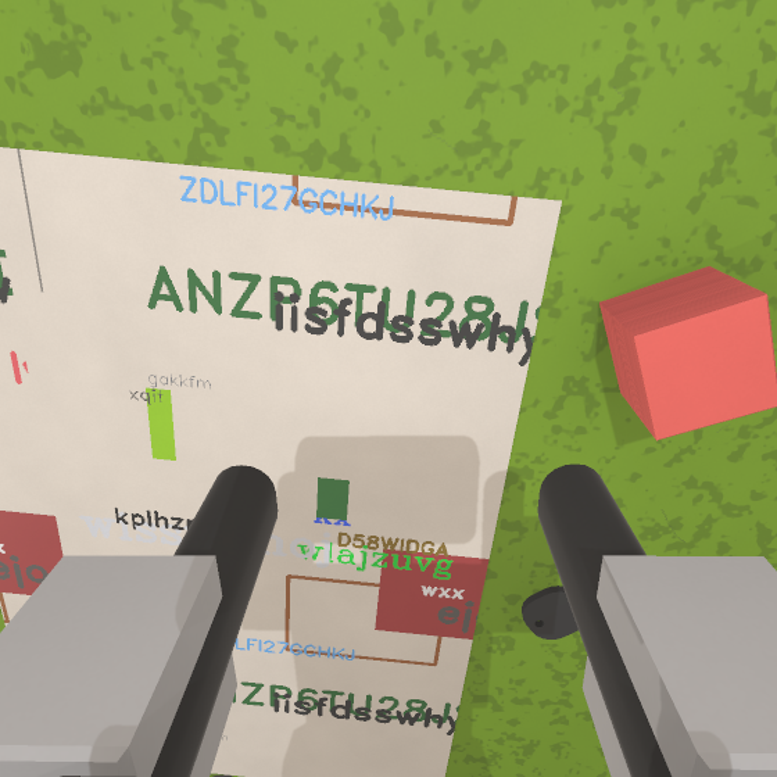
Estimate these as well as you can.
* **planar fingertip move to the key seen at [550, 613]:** right by 6.1 cm, down by 11.0 cm
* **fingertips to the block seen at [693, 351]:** right by 7.8 cm, up by 1.8 cm, forward by 4.6 cm
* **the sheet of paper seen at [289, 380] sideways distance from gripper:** left by 4.1 cm
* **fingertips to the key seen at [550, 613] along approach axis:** 8.0 cm
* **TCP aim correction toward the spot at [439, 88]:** right by 0.8 cm, up by 8.5 cm
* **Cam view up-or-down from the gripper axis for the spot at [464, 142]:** up
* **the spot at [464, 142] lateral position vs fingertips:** right by 1.6 cm
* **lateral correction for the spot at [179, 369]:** left by 8.0 cm
